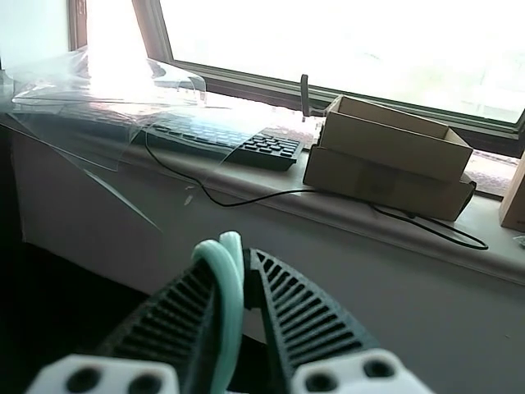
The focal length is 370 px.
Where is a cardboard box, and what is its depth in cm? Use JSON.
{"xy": [394, 139], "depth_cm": 40.5}
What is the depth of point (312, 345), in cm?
8.6
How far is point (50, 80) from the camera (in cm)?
63.0
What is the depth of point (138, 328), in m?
0.092
